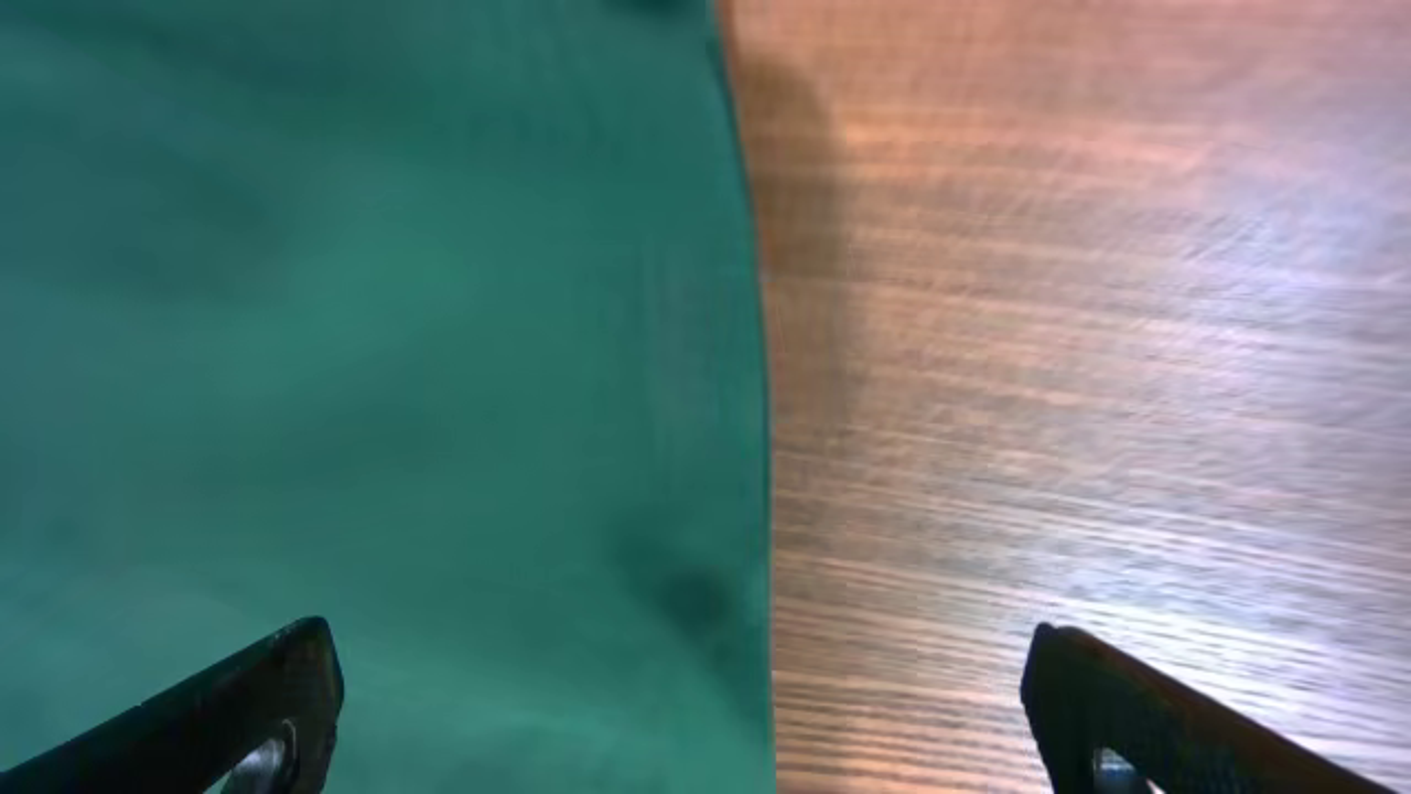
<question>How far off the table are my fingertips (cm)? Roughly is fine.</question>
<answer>The drop is 7 centimeters.</answer>
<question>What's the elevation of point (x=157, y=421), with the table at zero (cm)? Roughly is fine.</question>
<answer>It's 0 centimeters up.</answer>
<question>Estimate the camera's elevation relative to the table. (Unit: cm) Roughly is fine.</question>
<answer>The camera is at 15 centimeters.</answer>
